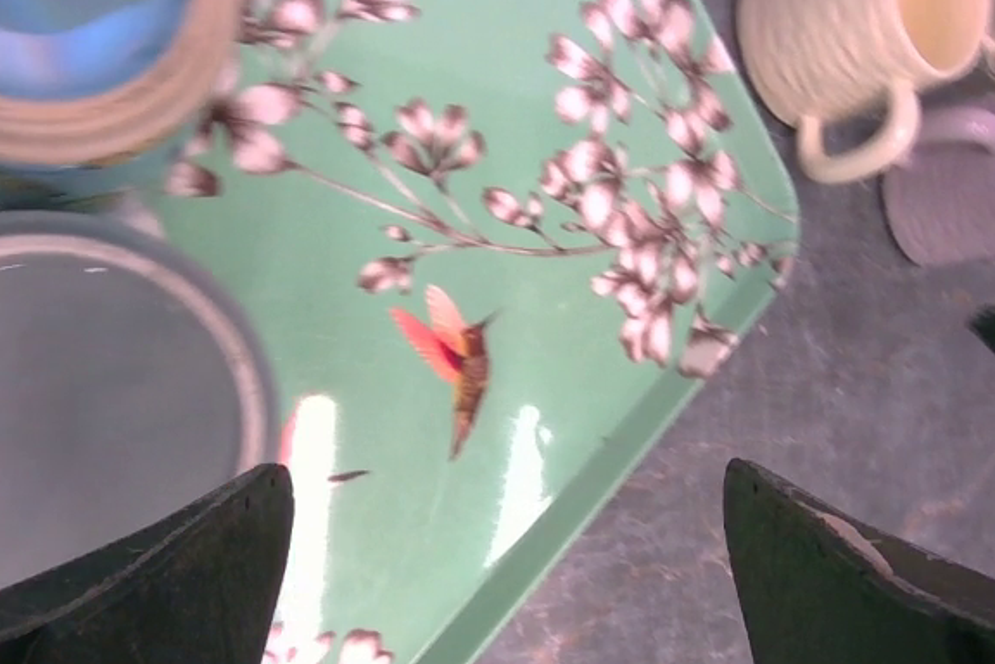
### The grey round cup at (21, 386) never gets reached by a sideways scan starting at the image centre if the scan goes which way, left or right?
right

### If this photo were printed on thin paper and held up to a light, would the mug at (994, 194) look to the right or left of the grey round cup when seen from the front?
right

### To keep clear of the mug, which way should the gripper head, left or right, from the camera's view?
left

